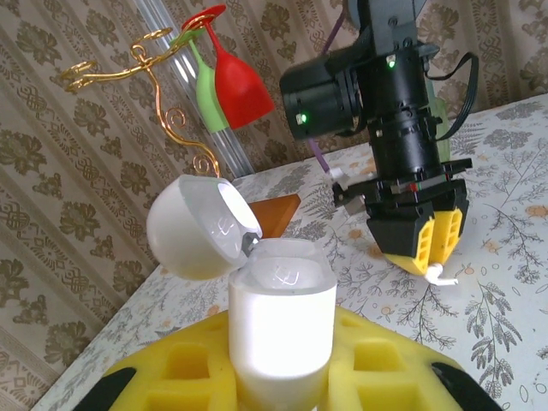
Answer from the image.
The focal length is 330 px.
The estimated depth of the point at column 49, row 190 from the camera is 53.7 centimeters.
The estimated depth of the point at column 534, row 262 from the camera is 29.9 centimeters.
Depth-wise, of the point at column 351, row 249 and the point at column 418, row 47, the nearer is the point at column 418, row 47.
The distance between the lens and the point at column 18, row 86 is 52.6 centimeters.
The depth at the point at column 181, row 132 is 79.7 centimeters.
The point at column 250, row 56 is at a depth of 75.0 centimeters.
